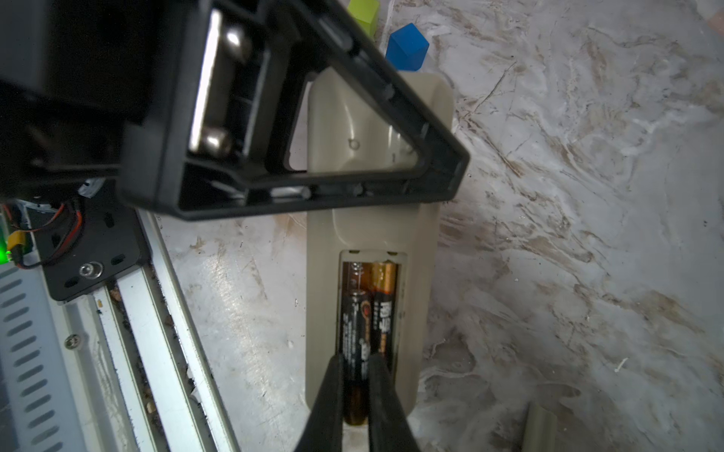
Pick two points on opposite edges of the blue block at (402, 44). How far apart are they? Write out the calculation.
Actual size ≈ 4.3 cm
Edges: (393, 33), (421, 66)
Size in the image = sqrt((421 - 393)^2 + (66 - 33)^2) = 43 px
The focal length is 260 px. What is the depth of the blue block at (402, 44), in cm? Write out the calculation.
Distance from the camera = focal length * actual size / size in the image = 260 * 4.3 / 43 = 26.0 cm
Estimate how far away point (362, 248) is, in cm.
8.8
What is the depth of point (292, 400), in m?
0.200
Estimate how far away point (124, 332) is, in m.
0.207
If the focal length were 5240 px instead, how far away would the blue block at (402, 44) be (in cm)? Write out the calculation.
Distance from the camera = focal length * actual size / size in the image = 5240 * 4.3 / 43 = 524.0 cm
